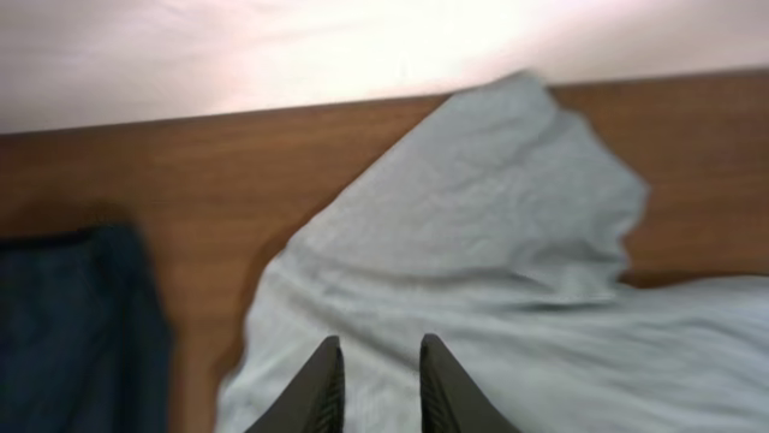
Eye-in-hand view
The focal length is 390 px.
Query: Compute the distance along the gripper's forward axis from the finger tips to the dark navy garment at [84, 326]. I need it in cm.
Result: around 11.0 centimetres
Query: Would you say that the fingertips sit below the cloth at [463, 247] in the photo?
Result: yes
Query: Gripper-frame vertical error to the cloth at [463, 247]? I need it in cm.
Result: down by 7.0 centimetres
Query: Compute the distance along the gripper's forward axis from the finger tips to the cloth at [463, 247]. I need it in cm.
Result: around 17.1 centimetres
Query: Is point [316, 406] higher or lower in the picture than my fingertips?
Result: lower
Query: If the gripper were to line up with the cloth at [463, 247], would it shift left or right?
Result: right
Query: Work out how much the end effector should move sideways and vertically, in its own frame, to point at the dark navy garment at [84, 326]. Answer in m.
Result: left by 0.182 metres, down by 0.091 metres
